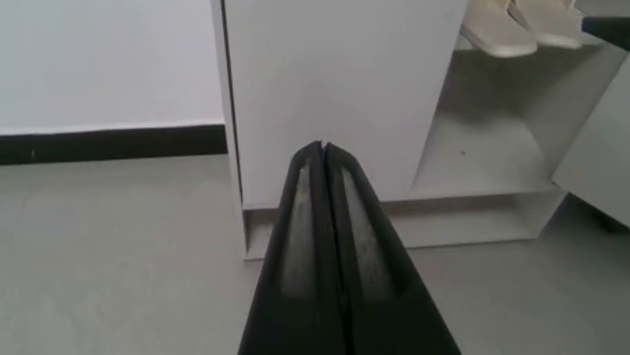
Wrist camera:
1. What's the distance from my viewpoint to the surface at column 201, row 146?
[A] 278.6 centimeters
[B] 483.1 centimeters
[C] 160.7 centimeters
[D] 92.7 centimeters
[D] 92.7 centimeters
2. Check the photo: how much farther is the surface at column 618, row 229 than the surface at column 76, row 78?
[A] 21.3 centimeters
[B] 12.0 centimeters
[B] 12.0 centimeters
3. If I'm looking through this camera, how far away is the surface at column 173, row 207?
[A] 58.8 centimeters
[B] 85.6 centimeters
[B] 85.6 centimeters
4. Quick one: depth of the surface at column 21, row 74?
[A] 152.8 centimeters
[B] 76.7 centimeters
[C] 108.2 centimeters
[B] 76.7 centimeters
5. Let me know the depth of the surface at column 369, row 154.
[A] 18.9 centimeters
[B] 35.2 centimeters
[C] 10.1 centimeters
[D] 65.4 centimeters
[D] 65.4 centimeters
